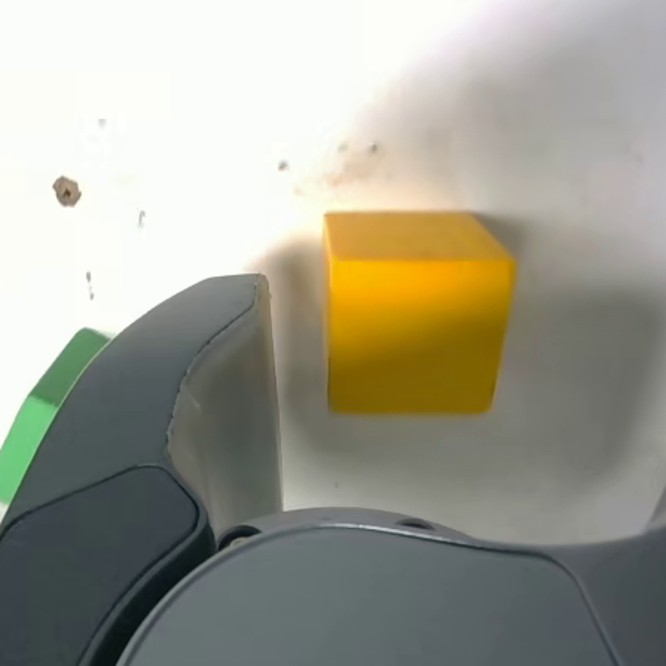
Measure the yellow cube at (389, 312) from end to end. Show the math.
Real size ≈ 3.9 cm
Endpoints: (326, 312), (507, 312)
Apparent size = 507 − 326 = 181 px
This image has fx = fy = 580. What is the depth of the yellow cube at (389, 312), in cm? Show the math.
Depth = focal length × real size / apparent size = 580 × 3.9 / 181 = 12.5 cm
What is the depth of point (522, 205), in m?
0.155
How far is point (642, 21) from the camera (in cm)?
13.4
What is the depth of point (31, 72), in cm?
14.8
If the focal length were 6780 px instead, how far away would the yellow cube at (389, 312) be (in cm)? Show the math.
Depth = focal length × real size / apparent size = 6780 × 3.9 / 181 = 146.1 cm
